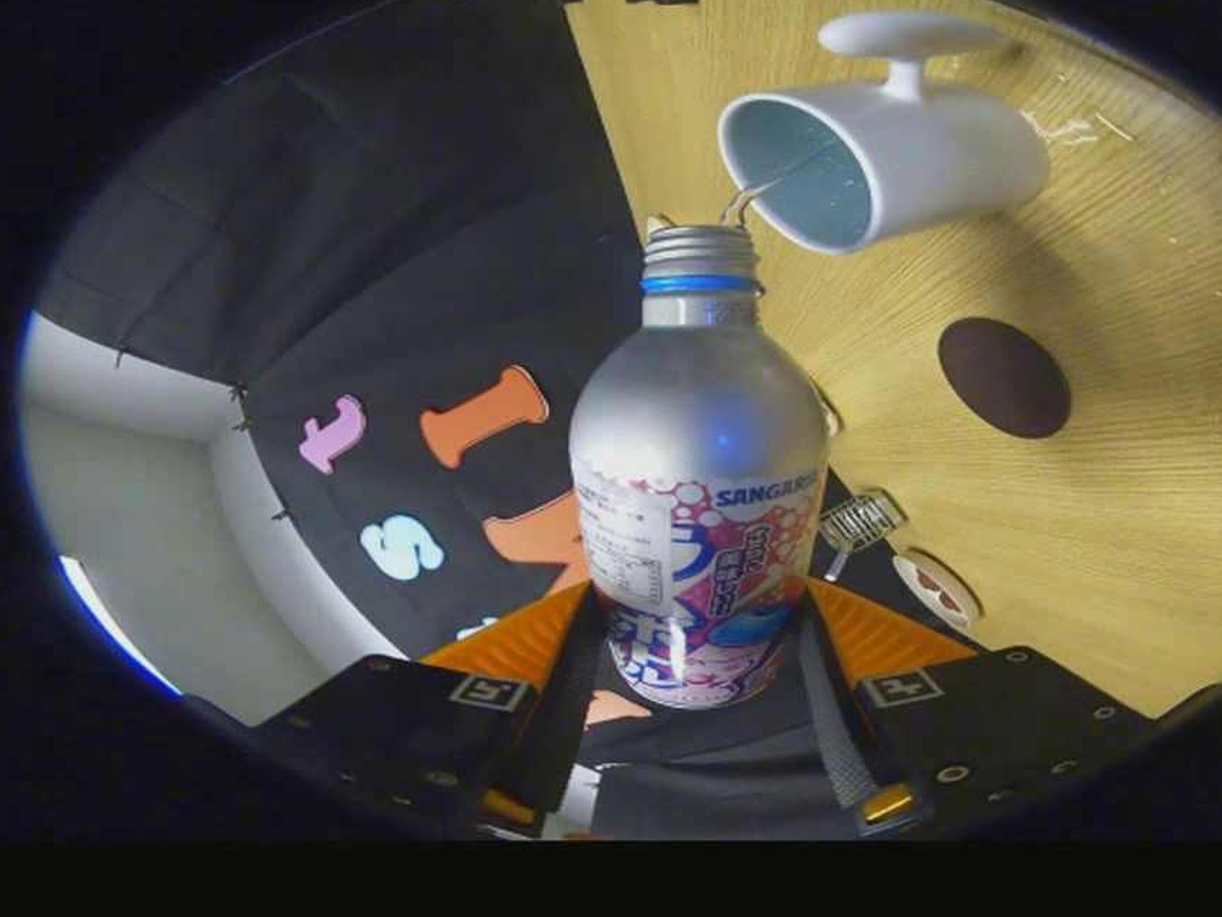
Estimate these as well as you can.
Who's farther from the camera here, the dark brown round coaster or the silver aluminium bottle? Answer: The dark brown round coaster.
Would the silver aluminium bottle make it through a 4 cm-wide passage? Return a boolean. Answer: False
